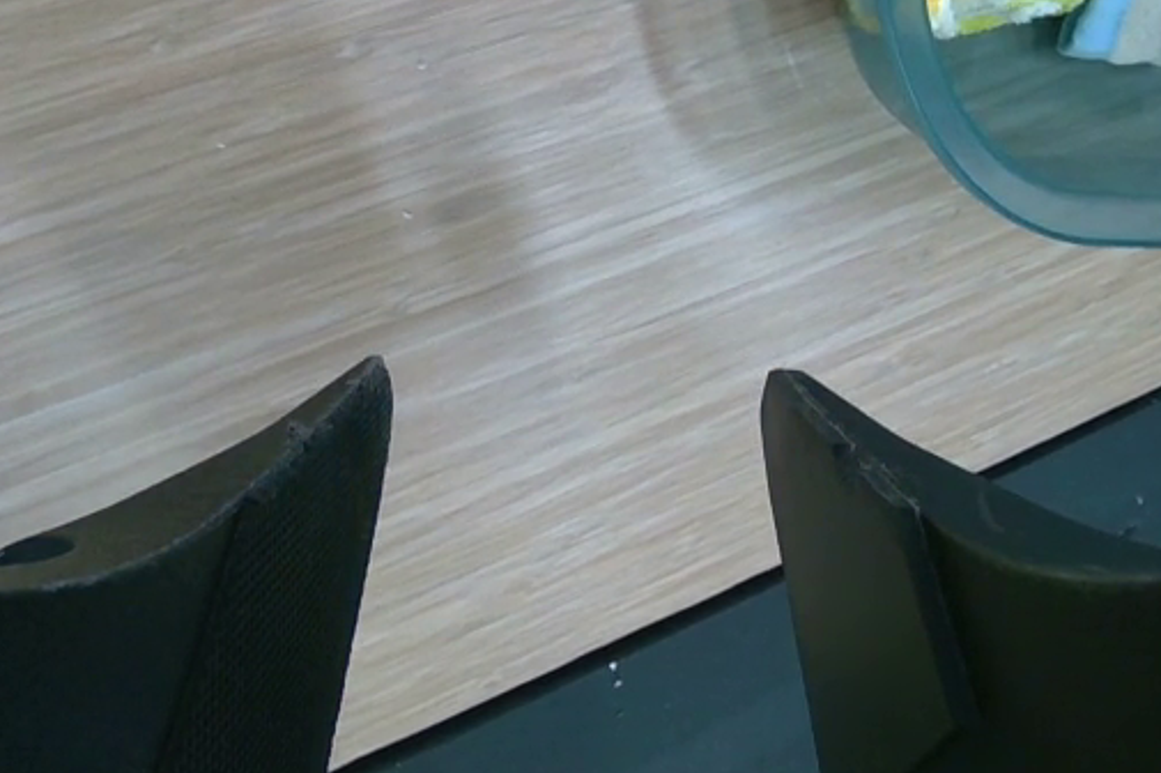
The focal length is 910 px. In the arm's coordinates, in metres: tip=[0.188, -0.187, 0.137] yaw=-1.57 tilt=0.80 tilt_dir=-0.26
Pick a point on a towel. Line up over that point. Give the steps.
Towel: pixel (1146, 10)
Where the gripper would land: (477, 291)
Gap right in the picture ~ 0.208 m
Gap up in the picture ~ 0.087 m
Picture right, in the arm's axes = (cos(yaw), sin(yaw)) = (cos(-1.57), sin(-1.57)) = (0.001, -1.000)
Picture up, in the arm's axes = (-sin(yaw), cos(yaw)) = (1.000, 0.001)
Move = gap right * picture right + gap up * picture up = 0.208 * (0.001, -1.000) + 0.087 * (1.000, 0.001) = (0.087, -0.208) m
Target = tip + move = (0.188, -0.187) + (0.087, -0.208) = (0.275, -0.395) m
Length of the move = sqrt(0.087**2 + (-0.208)**2) = 0.225 m
Already lined up (within 0.02 m)? 0.225 >= 0.02, so no
